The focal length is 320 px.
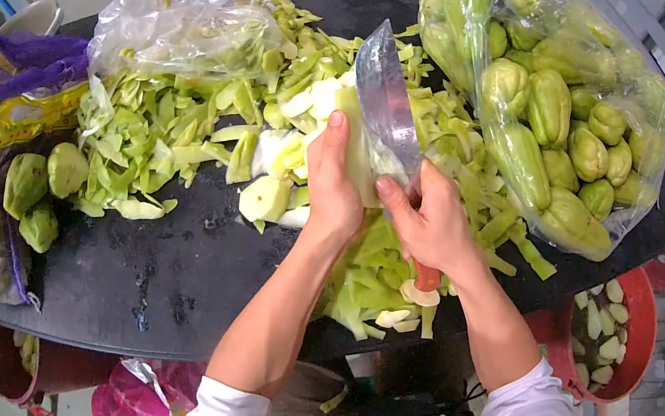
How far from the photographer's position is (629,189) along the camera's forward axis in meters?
0.402

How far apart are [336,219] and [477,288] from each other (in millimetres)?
163

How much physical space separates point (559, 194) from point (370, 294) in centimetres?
30.7

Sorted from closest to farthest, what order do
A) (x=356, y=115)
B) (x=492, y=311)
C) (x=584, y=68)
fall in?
(x=356, y=115) → (x=492, y=311) → (x=584, y=68)

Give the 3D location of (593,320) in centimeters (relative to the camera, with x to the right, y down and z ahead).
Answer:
(76.2, 36.1, 67.9)

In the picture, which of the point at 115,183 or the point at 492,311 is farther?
the point at 115,183

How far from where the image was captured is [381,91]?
264 millimetres

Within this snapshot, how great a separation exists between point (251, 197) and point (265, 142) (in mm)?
98

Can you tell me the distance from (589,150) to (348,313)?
434 millimetres

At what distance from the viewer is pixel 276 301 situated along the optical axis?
288 mm

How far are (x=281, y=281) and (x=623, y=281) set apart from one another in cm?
113.2

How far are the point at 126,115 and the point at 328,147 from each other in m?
0.338

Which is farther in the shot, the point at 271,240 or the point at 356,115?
the point at 271,240

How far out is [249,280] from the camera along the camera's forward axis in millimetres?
384

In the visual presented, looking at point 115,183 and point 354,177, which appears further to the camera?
point 115,183

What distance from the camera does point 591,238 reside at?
36.0cm

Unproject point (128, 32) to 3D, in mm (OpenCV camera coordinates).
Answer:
(-320, -255, 361)

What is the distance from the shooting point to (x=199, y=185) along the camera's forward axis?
42.3 centimetres

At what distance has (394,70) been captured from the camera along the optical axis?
0.256 meters

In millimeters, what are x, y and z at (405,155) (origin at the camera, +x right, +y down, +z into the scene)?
(68, -48, 290)

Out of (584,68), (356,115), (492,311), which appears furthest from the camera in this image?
(584,68)

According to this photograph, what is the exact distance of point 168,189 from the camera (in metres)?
0.417

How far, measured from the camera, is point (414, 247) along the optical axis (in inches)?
11.41
